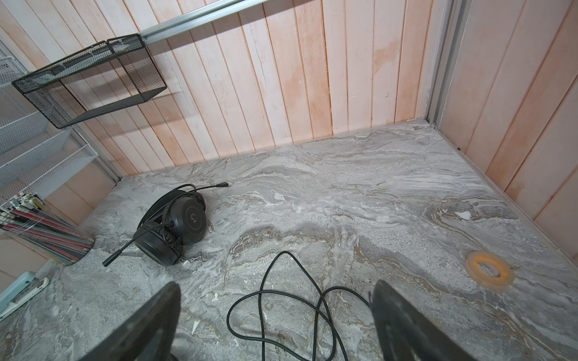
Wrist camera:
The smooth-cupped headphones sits 38.8 cm from the gripper's fingertips.
